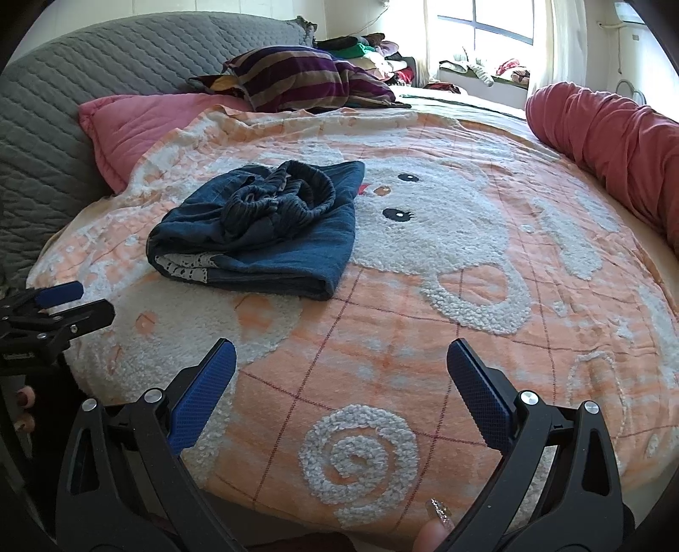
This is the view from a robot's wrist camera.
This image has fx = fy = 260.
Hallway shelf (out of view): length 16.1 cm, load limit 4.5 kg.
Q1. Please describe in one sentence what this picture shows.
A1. The picture shows a bed with a patterned orange and white cover, on which a folded dark blue garment lies in front of two black gripper jaws with blue pads, with pillows and a window in the background.

Q2. Range to pixel (259, 244)? Reply in plain English.
A2. Around 21.7 centimetres.

Q3. If I'm looking through this camera, how far away is the striped cushion at (306, 76)? Reply in plain English.
A3. 60.9 centimetres.

Q4. Tell me the distance between the camera and pixel (329, 363). Reply in plain English.
A4. Roughly 15.1 centimetres from the viewpoint.

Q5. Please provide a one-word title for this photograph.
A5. Bedroom

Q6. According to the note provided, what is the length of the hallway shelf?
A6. The stated length of the hallway shelf is 16.1 cm.

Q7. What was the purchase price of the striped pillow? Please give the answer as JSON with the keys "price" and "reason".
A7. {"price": null, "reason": "The price cannot be determined from the photograph."}

